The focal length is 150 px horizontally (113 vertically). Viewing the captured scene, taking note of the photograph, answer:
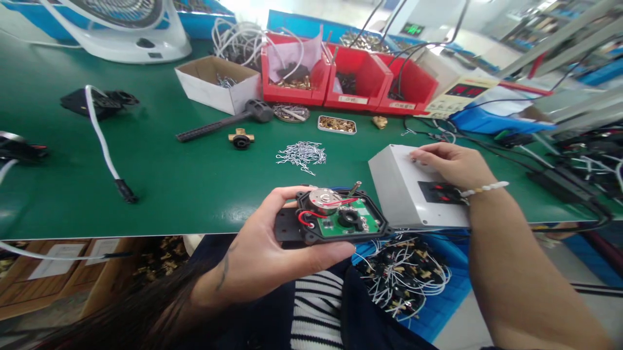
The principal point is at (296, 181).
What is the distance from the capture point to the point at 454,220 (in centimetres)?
22.7

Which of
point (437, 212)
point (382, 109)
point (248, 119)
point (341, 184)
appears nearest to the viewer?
point (437, 212)

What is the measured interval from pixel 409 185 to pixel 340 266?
0.922ft

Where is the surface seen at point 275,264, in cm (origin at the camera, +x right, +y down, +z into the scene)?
(-1.4, 7.4, 10.3)

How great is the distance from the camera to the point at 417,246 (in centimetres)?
82.3

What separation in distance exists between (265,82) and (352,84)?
1.096 feet

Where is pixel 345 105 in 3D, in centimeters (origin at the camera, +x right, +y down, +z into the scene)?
(13.6, -28.0, 42.6)

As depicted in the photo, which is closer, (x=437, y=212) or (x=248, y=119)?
(x=437, y=212)

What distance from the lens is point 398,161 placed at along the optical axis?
28.0 centimetres

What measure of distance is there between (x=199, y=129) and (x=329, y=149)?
11.03 inches

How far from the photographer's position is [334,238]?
4.02 inches

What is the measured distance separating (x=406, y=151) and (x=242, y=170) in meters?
0.32

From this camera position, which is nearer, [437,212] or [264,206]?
[264,206]

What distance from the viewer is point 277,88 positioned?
371 millimetres

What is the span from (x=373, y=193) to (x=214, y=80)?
544 mm

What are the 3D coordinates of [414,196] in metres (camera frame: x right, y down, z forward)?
(0.184, 0.032, 0.241)

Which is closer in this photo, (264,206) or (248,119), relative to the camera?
(264,206)

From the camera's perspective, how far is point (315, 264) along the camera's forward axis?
9.7 centimetres

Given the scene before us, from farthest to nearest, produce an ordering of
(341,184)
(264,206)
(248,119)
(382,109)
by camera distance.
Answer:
(382,109)
(248,119)
(341,184)
(264,206)

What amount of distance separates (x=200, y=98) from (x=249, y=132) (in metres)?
0.16

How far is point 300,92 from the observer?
15.20 inches

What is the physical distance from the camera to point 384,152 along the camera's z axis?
1.010 feet

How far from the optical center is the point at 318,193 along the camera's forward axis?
117 mm
